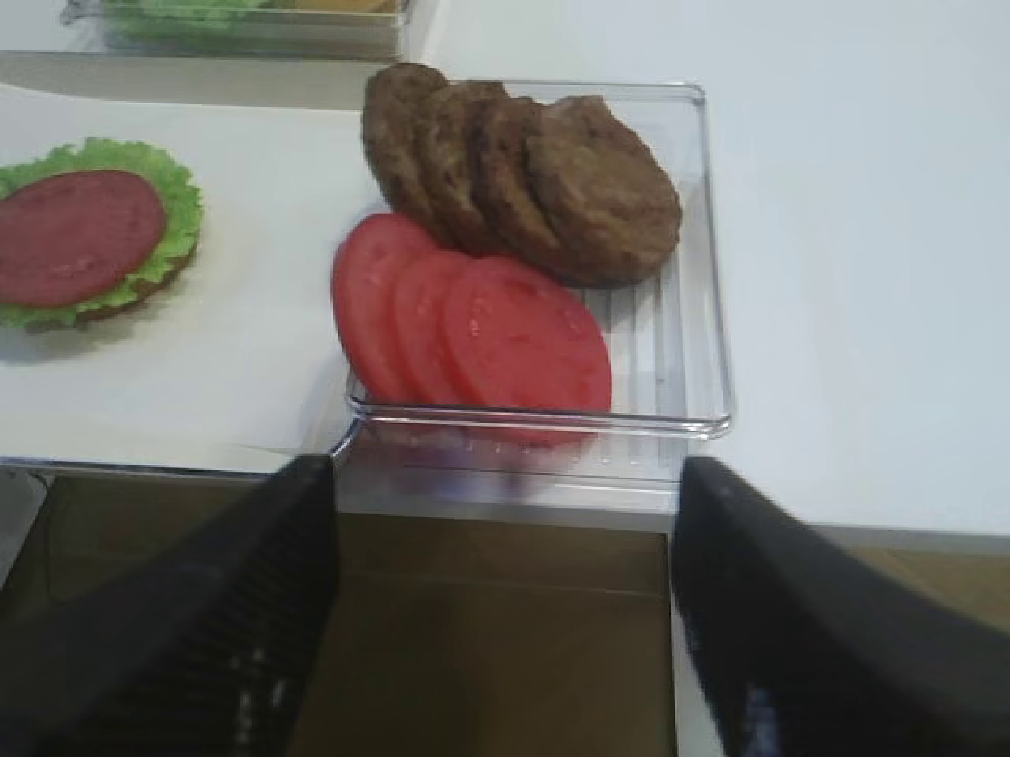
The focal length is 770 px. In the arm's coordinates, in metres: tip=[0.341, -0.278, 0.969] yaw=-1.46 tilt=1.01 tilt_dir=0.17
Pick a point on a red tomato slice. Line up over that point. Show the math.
Red tomato slice: at (387, 243)
Spot straight below the gripper: (544, 716)
Offset right in the picture ≈ -0.052 m
Offset up in the picture ≈ 0.149 m
Picture right, in the arm's axes = (cos(yaw), sin(yaw)) = (cos(-1.46), sin(-1.46)) = (0.111, -0.994)
Picture up, in the arm's axes = (-sin(yaw), cos(yaw)) = (0.994, 0.111)
Move = offset right * picture right + offset up * picture up = -0.052 * (0.111, -0.994) + 0.149 * (0.994, 0.111) = (0.142, 0.068) m
New position = tip + move = (0.341, -0.278) + (0.142, 0.068) = (0.483, -0.210) m
Length of the move = sqrt(0.142^2 + 0.068^2) = 0.157 m
Lined up to begin with (within 0.02 m)? 0.157 >= 0.02, so no
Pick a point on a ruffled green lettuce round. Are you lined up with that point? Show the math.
Ruffled green lettuce round: at (138, 158)
Spot straight below the gripper: (544, 716)
Offset right in the picture ≈ -0.191 m
Offset up in the picture ≈ 0.248 m
Picture right, in the arm's axes = (cos(yaw), sin(yaw)) = (cos(-1.46), sin(-1.46)) = (0.111, -0.994)
Picture up, in the arm's axes = (-sin(yaw), cos(yaw)) = (0.994, 0.111)
Move = offset right * picture right + offset up * picture up = -0.191 * (0.111, -0.994) + 0.248 * (0.994, 0.111) = (0.225, 0.217) m
New position = tip + move = (0.341, -0.278) + (0.225, 0.217) = (0.566, -0.061) m
Length of the move = sqrt(0.225^2 + 0.217^2) = 0.313 m
Lined up (within 0.02 m)? 0.313 >= 0.02, so no
